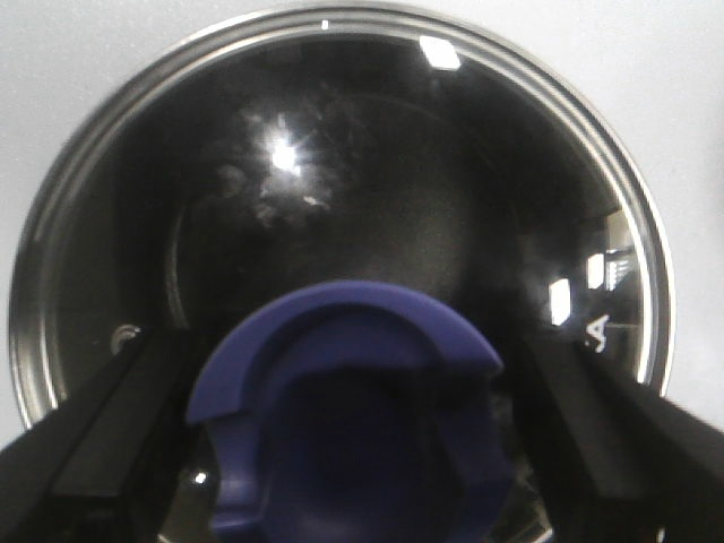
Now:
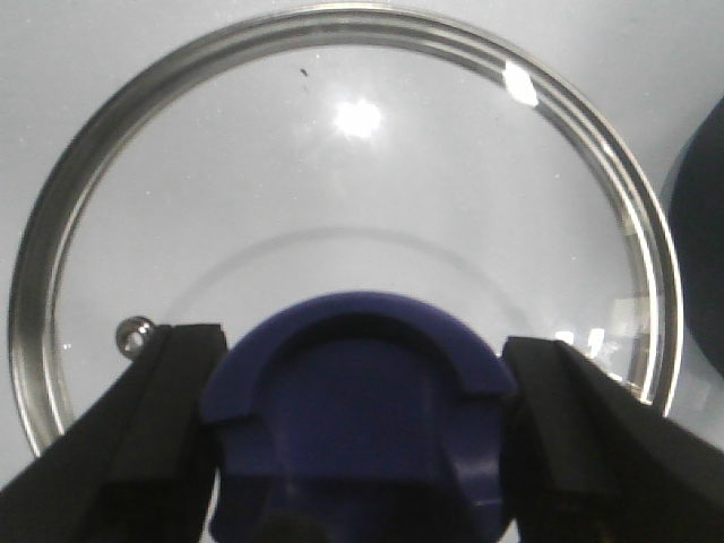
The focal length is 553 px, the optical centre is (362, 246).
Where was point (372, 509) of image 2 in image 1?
moved
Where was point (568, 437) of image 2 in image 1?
on the gripper
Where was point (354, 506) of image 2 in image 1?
moved
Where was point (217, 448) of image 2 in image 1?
on the gripper
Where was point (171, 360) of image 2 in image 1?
on the gripper
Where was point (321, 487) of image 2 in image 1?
moved
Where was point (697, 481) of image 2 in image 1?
on the gripper
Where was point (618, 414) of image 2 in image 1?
on the gripper
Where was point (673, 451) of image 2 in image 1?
on the gripper
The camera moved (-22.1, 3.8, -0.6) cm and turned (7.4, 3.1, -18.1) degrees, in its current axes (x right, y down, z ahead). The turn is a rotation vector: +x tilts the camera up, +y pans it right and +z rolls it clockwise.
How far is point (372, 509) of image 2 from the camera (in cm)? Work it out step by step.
Match in image 1: it moved, so can't triangulate
Depth ~ 8.1 cm
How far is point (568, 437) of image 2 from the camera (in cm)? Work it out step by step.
Match in image 1: it moves with the camera, so can't triangulate
Depth ~ 8.3 cm
